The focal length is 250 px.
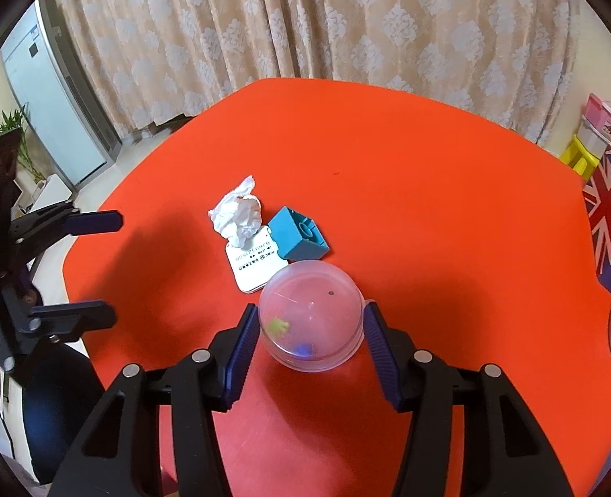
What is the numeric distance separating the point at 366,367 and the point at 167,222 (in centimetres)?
22.4

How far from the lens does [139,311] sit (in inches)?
6.91

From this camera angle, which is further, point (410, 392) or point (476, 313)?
point (476, 313)

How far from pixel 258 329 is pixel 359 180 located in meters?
0.161

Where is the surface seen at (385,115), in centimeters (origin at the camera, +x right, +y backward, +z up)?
(10.3, -27.8, 17.4)

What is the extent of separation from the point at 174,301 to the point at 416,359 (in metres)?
0.177

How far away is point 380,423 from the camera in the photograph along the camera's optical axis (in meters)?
0.113

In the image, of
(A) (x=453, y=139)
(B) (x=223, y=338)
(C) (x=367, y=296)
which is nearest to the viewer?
(B) (x=223, y=338)

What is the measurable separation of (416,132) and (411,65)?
0.810 m

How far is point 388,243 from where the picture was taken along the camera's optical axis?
0.178 metres

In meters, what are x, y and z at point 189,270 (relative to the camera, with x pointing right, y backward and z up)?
(-0.097, -0.191, -0.019)

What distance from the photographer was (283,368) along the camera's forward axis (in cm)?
14.1

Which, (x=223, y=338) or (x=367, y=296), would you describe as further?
(x=367, y=296)

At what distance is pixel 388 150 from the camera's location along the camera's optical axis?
236 mm

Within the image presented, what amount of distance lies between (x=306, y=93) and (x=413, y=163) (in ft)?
0.748

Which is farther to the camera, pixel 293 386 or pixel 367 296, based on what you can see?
pixel 367 296

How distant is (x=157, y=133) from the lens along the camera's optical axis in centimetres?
150.8

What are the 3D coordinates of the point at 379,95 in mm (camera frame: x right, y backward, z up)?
(112, -313, 235)

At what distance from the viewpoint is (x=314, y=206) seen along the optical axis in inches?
8.15

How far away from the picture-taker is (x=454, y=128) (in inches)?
9.84

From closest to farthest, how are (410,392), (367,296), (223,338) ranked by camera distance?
(410,392), (223,338), (367,296)

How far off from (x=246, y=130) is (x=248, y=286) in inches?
9.02

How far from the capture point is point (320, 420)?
12.0 centimetres
